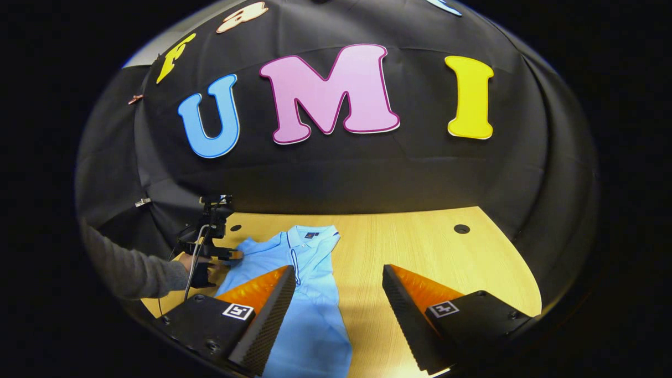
Depth order question: does the spot at <274, 261> come after the shirt at pixel <313, 317> going away from the camera? (yes/no)
yes

Depth order question: does the spot at <436, 135> come after the spot at <349, 288> going away from the camera? (yes/no)
yes

Depth order question: does the spot at <249, 183> come after the spot at <246, 286> going away from the camera? (yes/no)
yes

Could you estimate how far the spot at <334, 241> is from the camera, in cm? Use a full sentence.
By my estimate, the spot at <334, 241> is 47.6 centimeters from the camera.

How far is the spot at <272, 138> from me, looking through this camera, in cm? Use a full sentence.
Seen from the camera, the spot at <272, 138> lies at a depth of 48.8 centimeters.

Can you estimate how far the spot at <349, 288> is from the shirt at pixel <313, 317>, in cm? Use a full sentence.
A straight line from the shirt at pixel <313, 317> to the spot at <349, 288> would be 10.5 centimeters long.

